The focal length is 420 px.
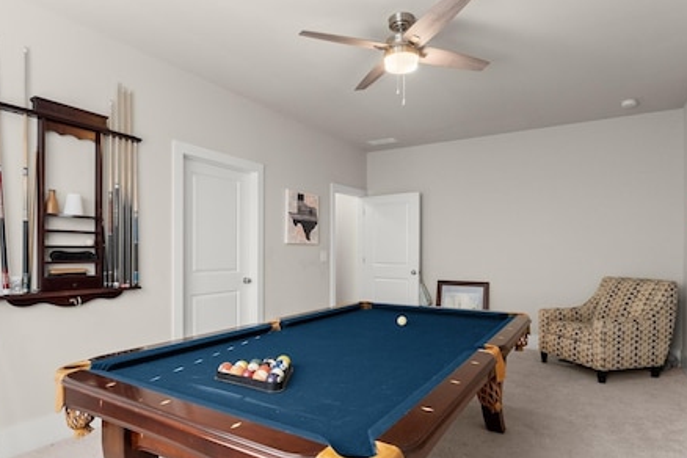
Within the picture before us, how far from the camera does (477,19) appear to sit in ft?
8.80

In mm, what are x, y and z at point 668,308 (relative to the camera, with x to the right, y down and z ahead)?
(2877, 720, 3768)

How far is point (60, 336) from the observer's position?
96.7 inches

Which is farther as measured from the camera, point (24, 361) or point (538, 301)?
point (538, 301)

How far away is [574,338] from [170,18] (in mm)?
4048

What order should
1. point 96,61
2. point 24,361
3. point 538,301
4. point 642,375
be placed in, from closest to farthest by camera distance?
point 24,361 → point 96,61 → point 642,375 → point 538,301

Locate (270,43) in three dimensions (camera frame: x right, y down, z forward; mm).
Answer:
(-498, -1233, 2947)

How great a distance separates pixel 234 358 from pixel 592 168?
451cm

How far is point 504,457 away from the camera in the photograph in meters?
2.22

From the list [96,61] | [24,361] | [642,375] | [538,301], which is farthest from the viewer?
[538,301]

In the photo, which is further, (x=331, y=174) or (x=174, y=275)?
(x=331, y=174)

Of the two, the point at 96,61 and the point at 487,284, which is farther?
the point at 487,284

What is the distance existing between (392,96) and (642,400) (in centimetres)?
318

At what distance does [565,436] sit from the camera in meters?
2.49

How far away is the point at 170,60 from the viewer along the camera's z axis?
320cm

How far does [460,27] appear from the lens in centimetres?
276

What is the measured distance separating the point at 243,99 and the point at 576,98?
3025 mm

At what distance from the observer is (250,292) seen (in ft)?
13.0

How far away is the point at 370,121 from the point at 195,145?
6.53 feet

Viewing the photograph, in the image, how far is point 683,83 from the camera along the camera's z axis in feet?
12.3

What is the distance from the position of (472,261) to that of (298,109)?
9.10 feet

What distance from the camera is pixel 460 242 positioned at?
17.6ft

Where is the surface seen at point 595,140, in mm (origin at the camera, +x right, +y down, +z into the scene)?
(2689, -922, 4709)
